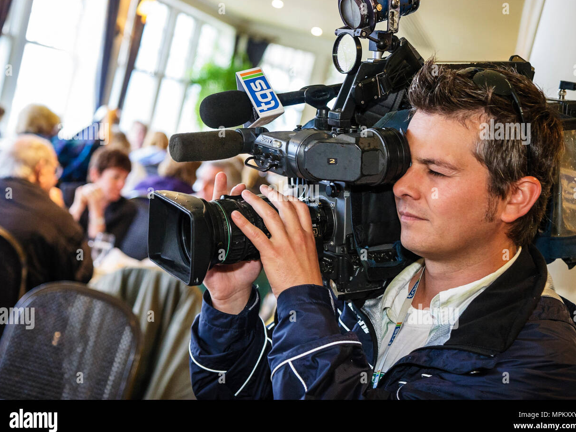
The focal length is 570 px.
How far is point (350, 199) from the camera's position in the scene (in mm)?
1039

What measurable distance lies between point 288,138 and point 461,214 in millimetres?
333

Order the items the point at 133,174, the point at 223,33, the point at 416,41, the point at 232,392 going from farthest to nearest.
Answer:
the point at 223,33 > the point at 133,174 > the point at 416,41 > the point at 232,392

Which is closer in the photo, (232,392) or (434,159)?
(434,159)

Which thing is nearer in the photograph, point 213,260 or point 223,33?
point 213,260

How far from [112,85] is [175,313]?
4.54 meters

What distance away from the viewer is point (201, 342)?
118 cm

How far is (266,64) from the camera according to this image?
603 cm

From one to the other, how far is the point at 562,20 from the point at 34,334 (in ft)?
6.51

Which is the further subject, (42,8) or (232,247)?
(42,8)

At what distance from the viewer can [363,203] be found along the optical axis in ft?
3.47

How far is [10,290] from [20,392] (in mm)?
940

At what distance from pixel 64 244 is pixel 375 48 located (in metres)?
2.20

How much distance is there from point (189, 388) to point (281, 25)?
4124mm

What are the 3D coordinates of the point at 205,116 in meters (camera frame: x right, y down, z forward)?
(-0.16, -0.19, 1.08)

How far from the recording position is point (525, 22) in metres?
2.41

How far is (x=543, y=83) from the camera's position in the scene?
201 cm

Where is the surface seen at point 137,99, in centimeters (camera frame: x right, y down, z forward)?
(-164, -127, 620)

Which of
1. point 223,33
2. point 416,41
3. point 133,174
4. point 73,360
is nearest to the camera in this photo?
point 73,360

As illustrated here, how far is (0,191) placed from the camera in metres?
2.67

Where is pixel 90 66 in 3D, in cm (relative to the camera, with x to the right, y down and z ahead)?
(-194, -147, 556)

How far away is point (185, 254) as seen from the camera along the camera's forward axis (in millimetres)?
1026

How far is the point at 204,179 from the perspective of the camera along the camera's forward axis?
3675 mm
